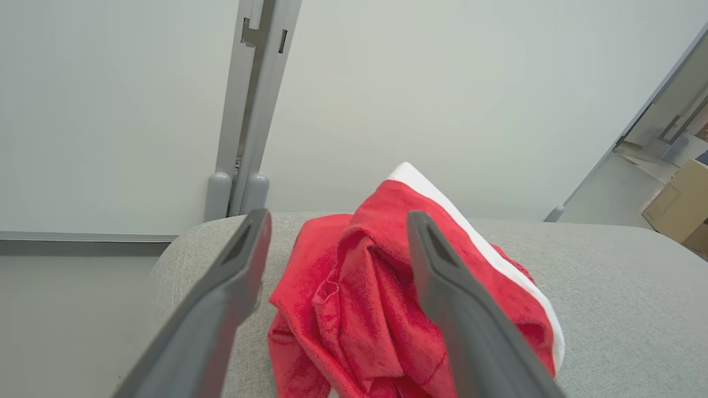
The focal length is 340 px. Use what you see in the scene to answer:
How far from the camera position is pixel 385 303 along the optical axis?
0.599 feet

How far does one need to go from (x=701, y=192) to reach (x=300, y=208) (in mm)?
2187

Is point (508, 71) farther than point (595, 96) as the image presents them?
No

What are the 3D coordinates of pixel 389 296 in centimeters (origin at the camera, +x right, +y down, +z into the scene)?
(1.8, 5.1, 18.2)

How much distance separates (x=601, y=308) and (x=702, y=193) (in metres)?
2.023

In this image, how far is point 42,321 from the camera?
0.503m

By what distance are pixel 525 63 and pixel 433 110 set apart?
0.686 ft

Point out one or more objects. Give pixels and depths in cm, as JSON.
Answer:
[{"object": "red clothing", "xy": [362, 330], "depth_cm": 18.2}, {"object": "seat", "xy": [646, 337], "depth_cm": 42.4}]

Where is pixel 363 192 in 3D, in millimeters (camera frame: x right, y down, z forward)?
(20, -16, 771)

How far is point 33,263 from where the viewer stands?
22.28 inches

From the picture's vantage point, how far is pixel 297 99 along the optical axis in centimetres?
58.3

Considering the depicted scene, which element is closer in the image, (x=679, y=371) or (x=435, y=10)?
(x=679, y=371)

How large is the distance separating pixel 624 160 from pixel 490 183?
3431mm

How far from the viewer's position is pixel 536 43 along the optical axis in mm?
687

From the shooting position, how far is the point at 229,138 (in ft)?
1.899

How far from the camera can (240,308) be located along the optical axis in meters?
0.082

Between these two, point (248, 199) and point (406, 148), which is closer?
point (248, 199)

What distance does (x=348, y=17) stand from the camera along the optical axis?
20.83 inches
